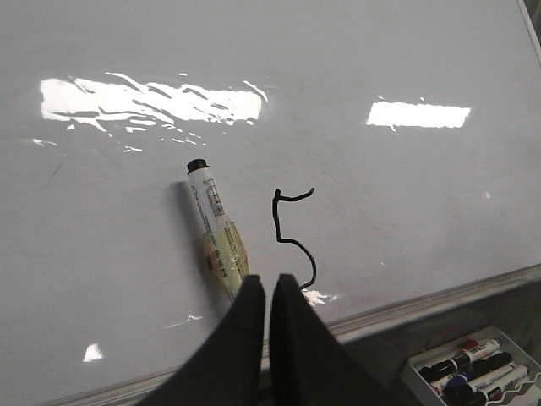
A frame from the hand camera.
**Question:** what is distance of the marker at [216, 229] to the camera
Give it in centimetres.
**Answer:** approx. 27.4 cm

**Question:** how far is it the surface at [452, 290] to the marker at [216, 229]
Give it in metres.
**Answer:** approx. 0.262 m

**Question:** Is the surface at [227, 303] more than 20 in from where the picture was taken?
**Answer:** no

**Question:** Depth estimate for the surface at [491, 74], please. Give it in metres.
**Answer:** approx. 0.531 m

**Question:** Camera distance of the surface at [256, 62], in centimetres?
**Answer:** approx. 35.0 cm

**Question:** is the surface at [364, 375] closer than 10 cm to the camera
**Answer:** yes

